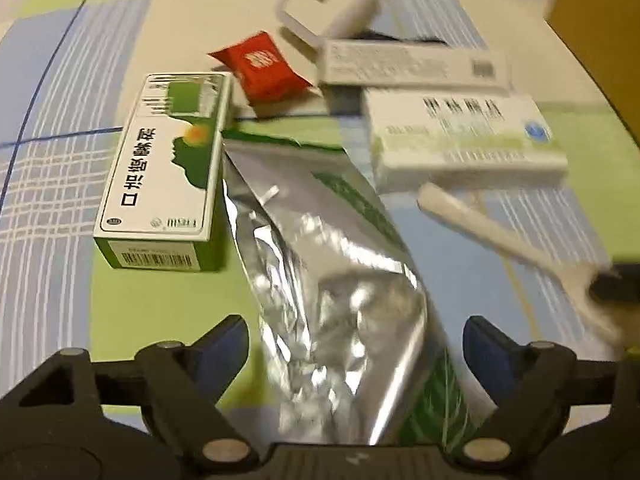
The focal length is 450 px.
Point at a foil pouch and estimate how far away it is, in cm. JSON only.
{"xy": [351, 342], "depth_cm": 12.8}
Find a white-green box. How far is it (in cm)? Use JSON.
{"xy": [158, 219], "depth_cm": 18.2}
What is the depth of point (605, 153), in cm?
29.8
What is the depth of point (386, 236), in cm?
15.3
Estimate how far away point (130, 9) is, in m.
0.314
